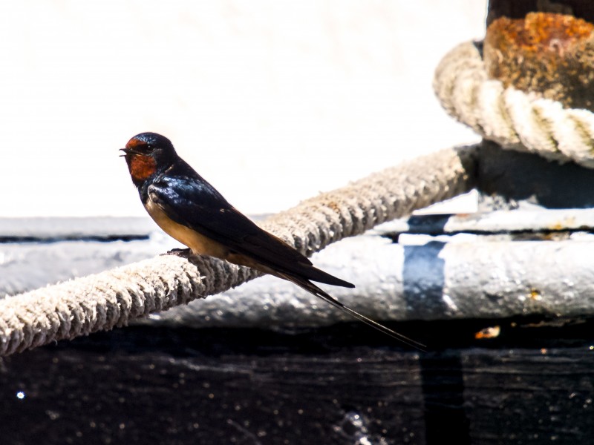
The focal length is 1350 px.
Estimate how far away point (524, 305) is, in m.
0.633
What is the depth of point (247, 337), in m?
0.674
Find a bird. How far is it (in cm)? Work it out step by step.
Pixel: (220, 223)
Edges: (122, 154), (421, 348)
Apparent size = √((421 - 122)² + (348 - 154)²) = 356 px
Physical size ≈ 17.3 cm
Distance = focal length · physical size / apparent size = 1350 · 17.3 / 356 = 65.6 cm
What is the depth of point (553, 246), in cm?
62.7
